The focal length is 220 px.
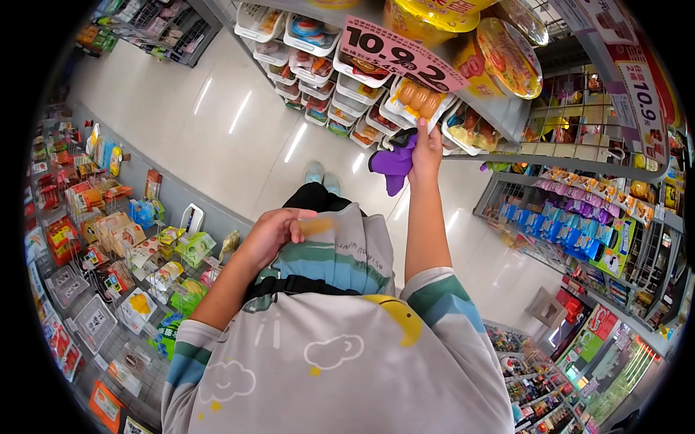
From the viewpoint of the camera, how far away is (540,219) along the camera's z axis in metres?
0.907

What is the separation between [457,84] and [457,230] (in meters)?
1.616

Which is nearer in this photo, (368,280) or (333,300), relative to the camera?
(333,300)

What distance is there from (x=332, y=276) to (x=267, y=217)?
0.147m

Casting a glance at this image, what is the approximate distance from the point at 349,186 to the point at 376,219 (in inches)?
34.43

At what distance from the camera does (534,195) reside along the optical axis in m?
1.142

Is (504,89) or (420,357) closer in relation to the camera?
(420,357)

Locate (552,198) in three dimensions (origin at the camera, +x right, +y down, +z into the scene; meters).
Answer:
(1.073, -0.107, 0.919)

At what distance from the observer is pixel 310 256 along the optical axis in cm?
35.7

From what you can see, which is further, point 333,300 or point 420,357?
point 333,300

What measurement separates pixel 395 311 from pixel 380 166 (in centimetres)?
29.1

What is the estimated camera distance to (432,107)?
0.397 m

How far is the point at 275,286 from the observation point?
0.995 feet

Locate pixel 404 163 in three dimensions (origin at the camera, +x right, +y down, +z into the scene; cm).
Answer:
(8.0, -10.9, 43.3)

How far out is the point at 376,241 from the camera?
46.4cm

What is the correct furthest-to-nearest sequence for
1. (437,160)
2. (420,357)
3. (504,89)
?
(437,160) → (504,89) → (420,357)

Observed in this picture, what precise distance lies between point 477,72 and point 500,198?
4.680 ft

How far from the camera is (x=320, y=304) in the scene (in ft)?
0.882

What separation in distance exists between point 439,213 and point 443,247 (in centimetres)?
6.7

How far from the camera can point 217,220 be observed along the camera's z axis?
1166mm

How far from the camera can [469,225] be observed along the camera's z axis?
164.1cm

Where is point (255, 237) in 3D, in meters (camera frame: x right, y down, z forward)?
(-0.176, 0.033, 0.331)

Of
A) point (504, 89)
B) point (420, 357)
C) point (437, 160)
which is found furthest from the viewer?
point (437, 160)
